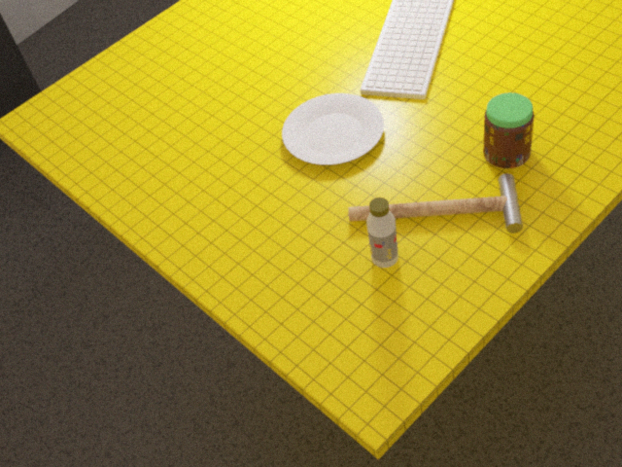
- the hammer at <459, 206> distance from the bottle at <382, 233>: 0.17 m.
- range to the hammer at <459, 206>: 1.33 m.
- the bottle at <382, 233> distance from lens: 1.23 m.
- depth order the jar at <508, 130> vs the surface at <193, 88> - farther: The surface at <193, 88>.
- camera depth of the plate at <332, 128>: 1.52 m.
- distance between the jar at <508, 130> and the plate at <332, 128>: 0.35 m.
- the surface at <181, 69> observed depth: 1.72 m.
